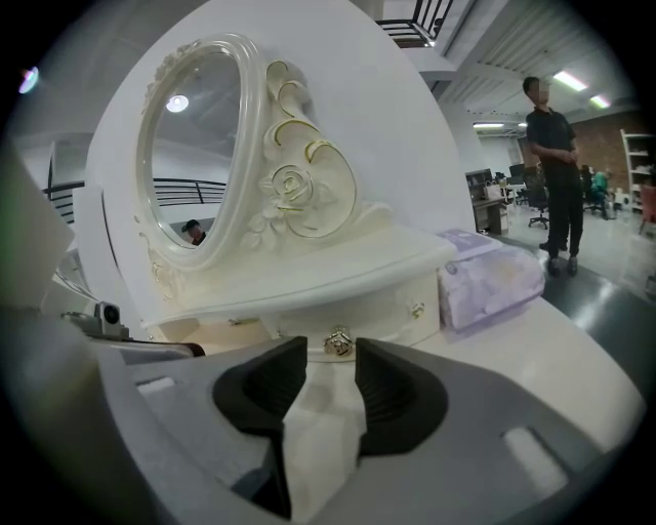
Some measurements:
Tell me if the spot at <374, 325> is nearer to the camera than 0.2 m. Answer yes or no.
Yes
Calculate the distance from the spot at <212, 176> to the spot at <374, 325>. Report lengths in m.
~5.776 m
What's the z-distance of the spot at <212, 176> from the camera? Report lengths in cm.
~373.1 cm
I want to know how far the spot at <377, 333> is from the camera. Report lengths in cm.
~11.9 cm
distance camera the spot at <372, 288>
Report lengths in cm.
~9.2 cm
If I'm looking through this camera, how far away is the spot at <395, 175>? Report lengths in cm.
~20.4 cm
